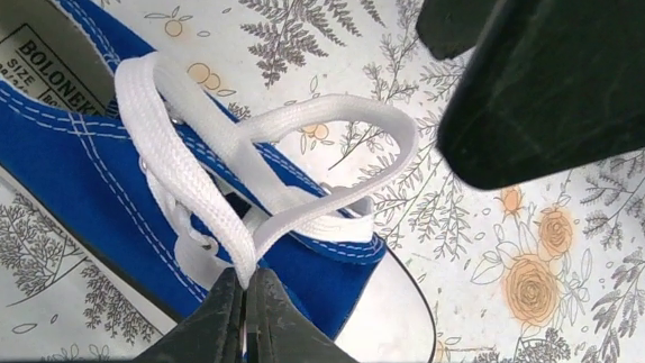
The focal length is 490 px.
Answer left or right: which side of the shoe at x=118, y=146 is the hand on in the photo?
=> Right
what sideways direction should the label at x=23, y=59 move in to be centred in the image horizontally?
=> Right
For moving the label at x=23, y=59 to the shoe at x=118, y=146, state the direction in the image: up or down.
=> Down
